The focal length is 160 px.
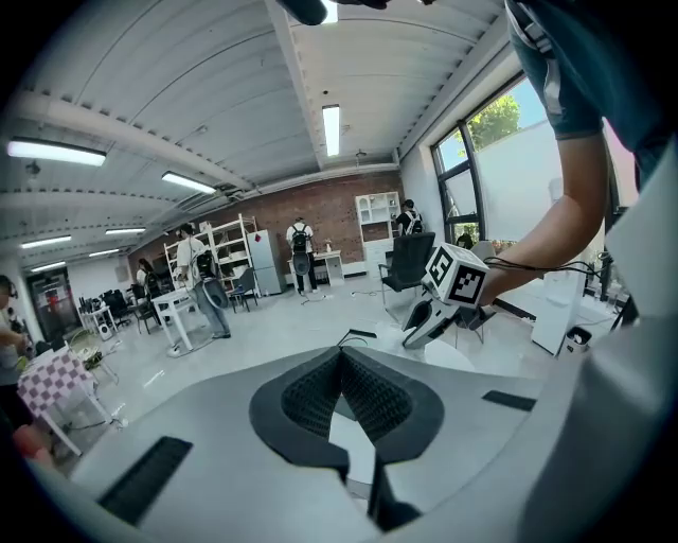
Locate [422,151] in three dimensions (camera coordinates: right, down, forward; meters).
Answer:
(2.467, -3.597, 3.899)

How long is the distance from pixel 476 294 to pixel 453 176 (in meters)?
5.104

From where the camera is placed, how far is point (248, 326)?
3397mm

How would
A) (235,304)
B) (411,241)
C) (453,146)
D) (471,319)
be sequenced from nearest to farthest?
(471,319), (411,241), (453,146), (235,304)

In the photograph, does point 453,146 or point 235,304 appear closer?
point 453,146

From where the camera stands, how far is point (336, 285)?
560.8cm

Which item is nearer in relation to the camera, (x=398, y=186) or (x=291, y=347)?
(x=291, y=347)

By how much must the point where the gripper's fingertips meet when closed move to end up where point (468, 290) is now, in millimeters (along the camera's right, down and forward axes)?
(248, -11, 159)

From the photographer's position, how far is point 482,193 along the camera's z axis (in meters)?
2.742

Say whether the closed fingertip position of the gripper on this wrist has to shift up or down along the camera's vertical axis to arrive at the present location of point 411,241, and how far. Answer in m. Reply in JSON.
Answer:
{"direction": "up", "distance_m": 0.493}

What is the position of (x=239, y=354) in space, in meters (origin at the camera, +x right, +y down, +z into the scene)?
(-1.777, 1.508, 2.338)

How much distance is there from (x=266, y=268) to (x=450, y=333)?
553.6 cm

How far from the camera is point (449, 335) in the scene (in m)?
2.087

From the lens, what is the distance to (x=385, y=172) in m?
5.551

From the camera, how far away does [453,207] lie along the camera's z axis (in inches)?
156.56

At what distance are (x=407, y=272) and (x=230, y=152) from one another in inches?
205.80

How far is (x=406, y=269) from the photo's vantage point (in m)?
2.626

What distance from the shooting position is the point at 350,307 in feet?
12.383

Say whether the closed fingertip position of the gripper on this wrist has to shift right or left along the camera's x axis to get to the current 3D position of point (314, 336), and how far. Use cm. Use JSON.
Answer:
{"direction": "left", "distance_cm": 49.4}

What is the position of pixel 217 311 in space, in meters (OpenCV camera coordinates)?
(-2.615, 0.895, 2.839)

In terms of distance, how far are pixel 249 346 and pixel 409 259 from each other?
10.782ft

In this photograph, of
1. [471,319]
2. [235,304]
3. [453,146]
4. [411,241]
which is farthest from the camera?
[235,304]

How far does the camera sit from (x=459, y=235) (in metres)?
4.056

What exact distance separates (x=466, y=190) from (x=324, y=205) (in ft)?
15.333

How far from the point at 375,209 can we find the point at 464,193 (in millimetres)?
3026

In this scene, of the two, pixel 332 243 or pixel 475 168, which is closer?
pixel 475 168

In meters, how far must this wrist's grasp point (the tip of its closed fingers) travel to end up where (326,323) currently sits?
3.223
